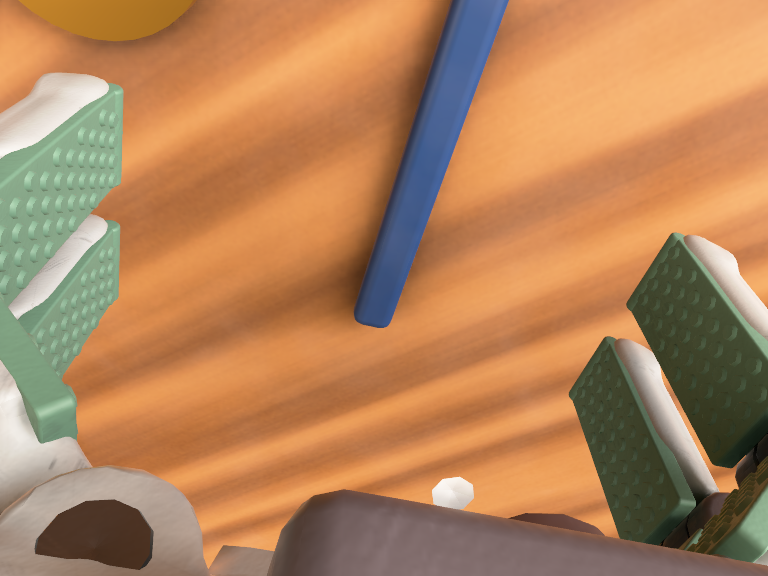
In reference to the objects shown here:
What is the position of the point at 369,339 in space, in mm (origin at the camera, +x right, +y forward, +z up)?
(-6, 233, -20)

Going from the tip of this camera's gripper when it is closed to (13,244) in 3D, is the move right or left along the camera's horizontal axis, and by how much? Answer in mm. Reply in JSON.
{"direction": "left", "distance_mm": 52}

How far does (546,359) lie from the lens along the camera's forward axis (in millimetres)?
239

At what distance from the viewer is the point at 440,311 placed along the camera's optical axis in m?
0.225

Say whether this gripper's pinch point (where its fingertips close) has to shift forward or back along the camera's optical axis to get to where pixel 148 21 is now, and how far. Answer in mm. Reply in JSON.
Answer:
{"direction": "forward", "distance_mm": 22}

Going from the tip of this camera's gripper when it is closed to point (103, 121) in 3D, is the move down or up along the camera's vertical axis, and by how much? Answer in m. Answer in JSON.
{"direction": "up", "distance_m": 0.024}

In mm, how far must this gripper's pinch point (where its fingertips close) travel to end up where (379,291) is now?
72

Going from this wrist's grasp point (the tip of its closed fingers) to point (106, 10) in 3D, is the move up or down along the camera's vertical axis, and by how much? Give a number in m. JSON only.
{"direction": "up", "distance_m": 0.065}

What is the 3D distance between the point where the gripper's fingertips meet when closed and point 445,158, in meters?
0.057

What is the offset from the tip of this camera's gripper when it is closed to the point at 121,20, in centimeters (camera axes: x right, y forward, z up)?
(-6.7, 2.2, 6.3)

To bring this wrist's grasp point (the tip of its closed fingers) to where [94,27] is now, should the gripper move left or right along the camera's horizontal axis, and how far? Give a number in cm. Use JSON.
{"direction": "left", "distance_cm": 7.5}

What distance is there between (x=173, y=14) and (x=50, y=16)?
3.2cm

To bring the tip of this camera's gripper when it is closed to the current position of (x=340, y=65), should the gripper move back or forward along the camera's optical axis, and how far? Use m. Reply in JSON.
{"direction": "forward", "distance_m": 0.037}

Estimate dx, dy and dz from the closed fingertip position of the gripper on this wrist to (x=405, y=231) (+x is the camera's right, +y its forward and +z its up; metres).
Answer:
(0.007, 0.057, 0.012)

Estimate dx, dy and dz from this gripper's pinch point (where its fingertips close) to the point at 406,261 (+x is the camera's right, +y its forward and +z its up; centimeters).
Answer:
(0.8, 6.4, 0.3)

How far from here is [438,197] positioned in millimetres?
197

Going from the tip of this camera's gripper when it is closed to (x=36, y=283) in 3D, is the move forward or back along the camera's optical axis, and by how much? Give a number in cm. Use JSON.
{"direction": "back", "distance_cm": 2.7}

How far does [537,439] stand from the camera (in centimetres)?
26.7
